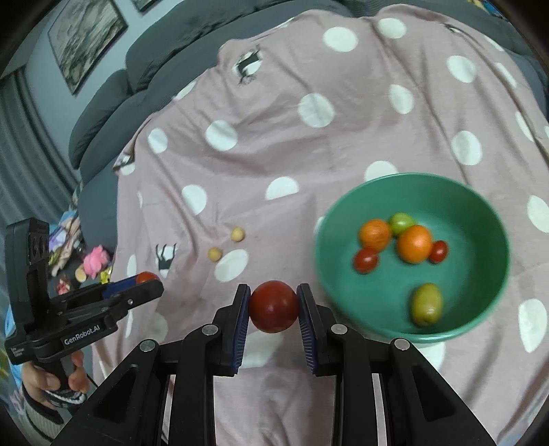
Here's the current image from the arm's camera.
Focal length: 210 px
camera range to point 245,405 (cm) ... 17.1
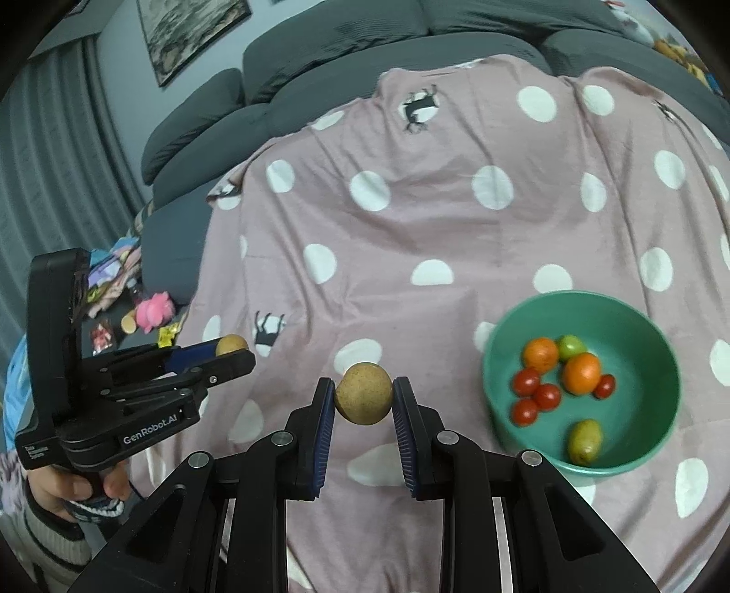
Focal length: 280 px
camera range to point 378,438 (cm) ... 27.7
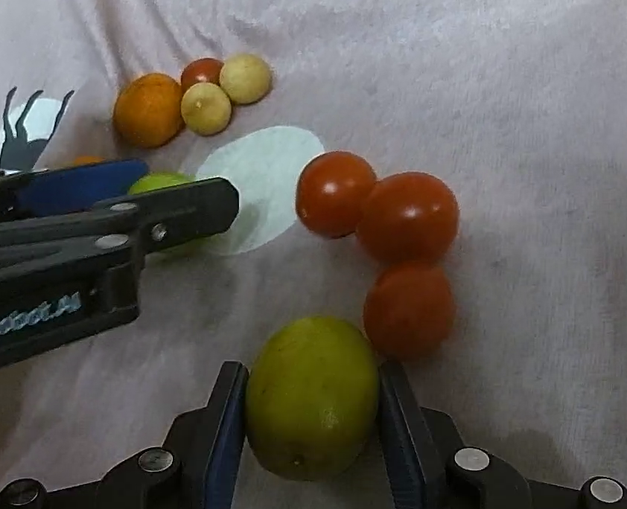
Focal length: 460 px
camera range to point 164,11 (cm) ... 23.8
